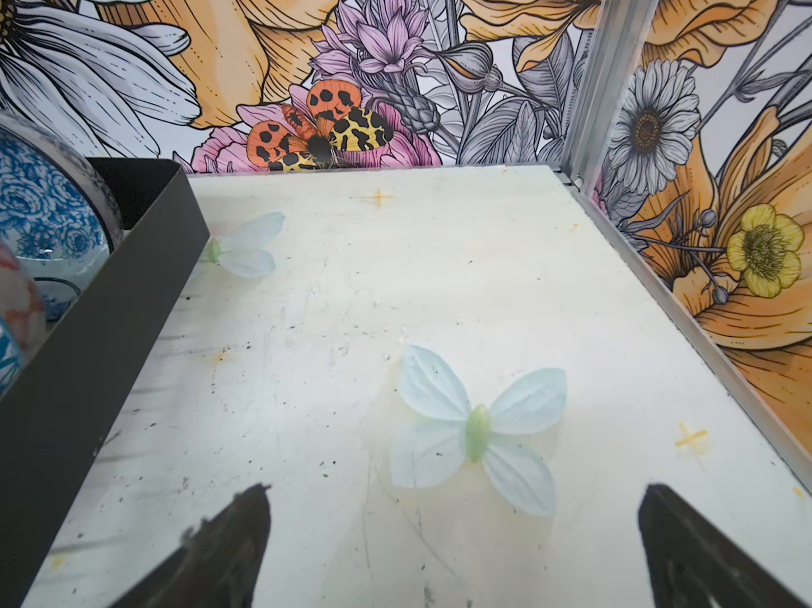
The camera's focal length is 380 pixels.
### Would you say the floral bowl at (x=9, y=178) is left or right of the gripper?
Looks like left.

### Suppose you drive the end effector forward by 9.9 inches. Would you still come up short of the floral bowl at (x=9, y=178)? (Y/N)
N

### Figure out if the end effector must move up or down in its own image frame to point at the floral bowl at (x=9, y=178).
It's up.

